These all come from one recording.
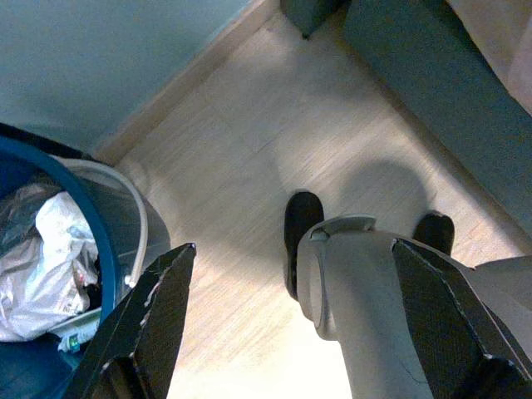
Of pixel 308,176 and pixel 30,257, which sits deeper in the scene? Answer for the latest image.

pixel 308,176

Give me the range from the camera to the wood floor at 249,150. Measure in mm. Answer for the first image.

624

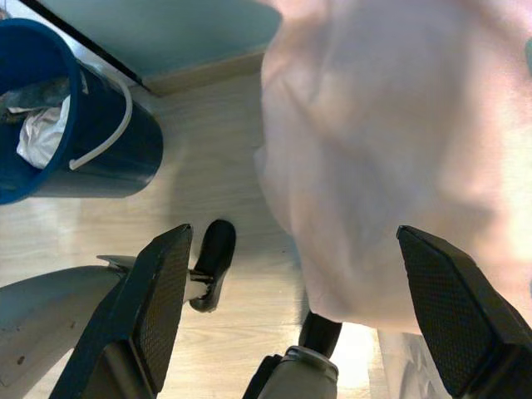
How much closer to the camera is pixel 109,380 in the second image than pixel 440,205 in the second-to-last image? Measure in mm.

551

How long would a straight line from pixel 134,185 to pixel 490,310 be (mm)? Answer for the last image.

746

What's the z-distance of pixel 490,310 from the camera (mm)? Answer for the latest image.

71

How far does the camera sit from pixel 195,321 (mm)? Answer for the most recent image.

697

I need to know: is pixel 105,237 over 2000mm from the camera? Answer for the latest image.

no

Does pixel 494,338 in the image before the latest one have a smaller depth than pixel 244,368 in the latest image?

yes

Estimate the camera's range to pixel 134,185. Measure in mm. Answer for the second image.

736

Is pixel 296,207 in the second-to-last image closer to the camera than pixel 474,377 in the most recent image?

no

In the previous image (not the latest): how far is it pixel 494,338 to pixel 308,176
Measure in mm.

564

